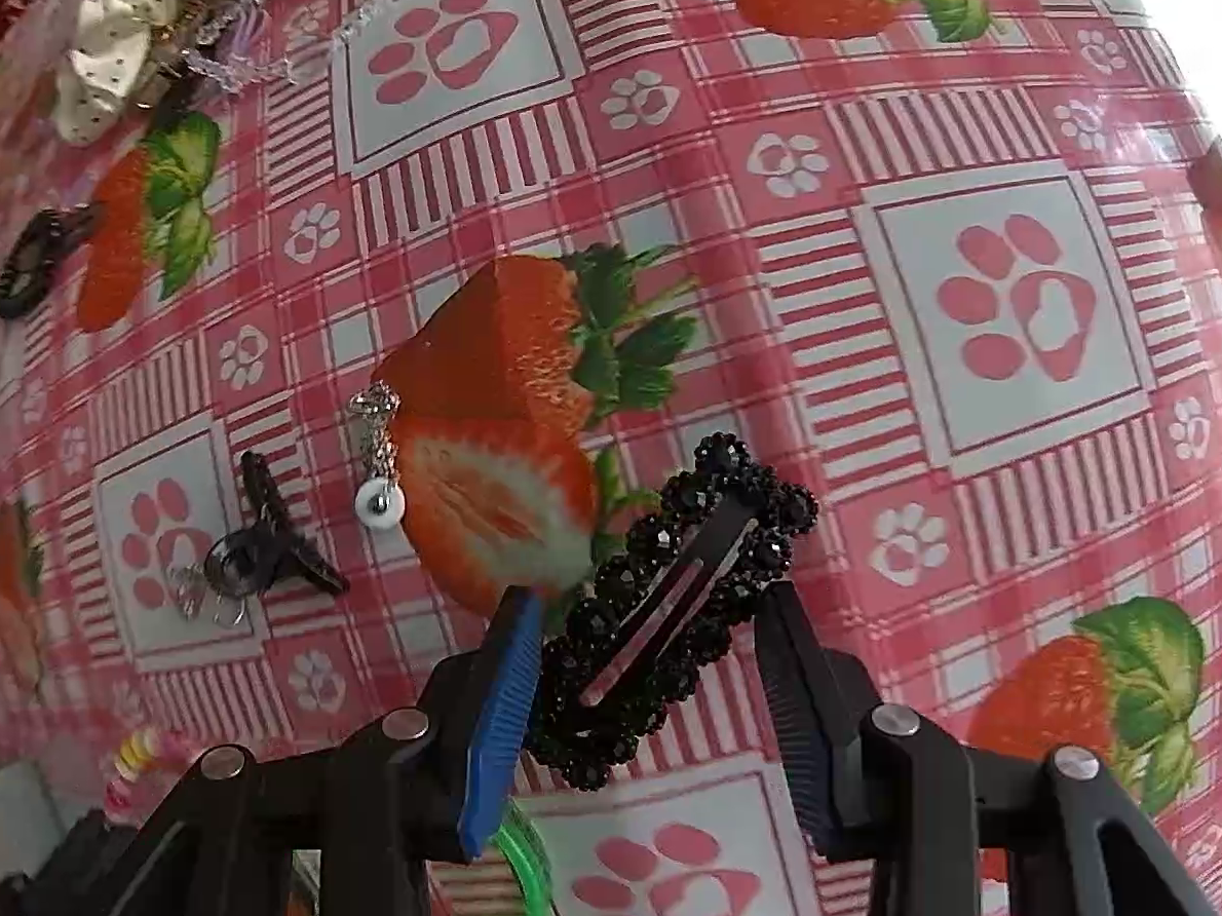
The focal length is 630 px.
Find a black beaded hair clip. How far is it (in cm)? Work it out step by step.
Pixel: (727, 492)
Opposite edges: (597, 570), (718, 659)
Size in the image = sqrt((718 - 597)**2 + (659 - 570)**2) = 150 px
True size ~ 3.1 cm
Distance = focal length * true size / size in the image = 630 * 3.1 / 150 = 13.0 cm
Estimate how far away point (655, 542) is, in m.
0.127
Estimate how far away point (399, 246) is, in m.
0.153
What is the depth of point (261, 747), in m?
0.150
